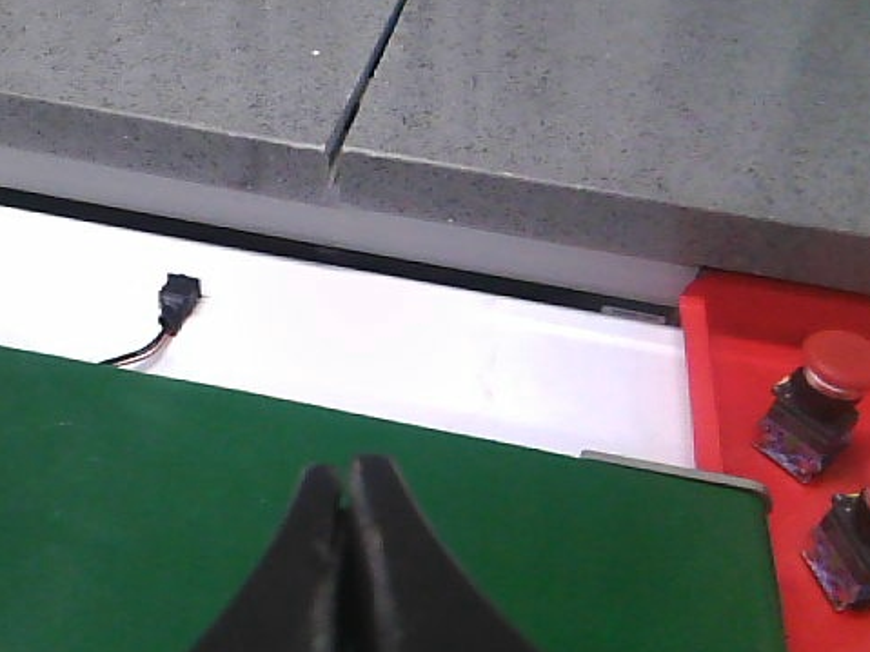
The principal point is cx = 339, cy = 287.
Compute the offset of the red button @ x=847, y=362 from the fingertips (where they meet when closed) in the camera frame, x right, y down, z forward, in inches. 9.2, 0.1, 12.0
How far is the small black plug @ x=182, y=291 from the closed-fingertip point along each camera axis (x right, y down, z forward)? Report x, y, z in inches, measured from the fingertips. -3.8, -1.2, 16.5
